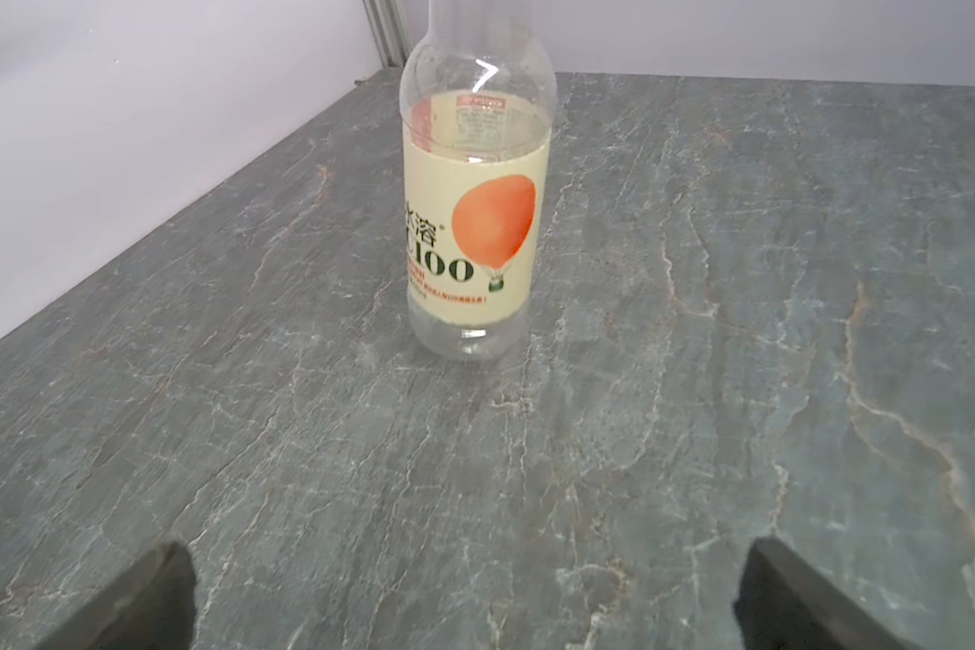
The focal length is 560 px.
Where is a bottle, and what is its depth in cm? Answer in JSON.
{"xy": [476, 101], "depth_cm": 21.4}
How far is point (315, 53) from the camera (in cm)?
71.2
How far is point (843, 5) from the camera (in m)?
0.467
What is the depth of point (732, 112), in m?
0.456
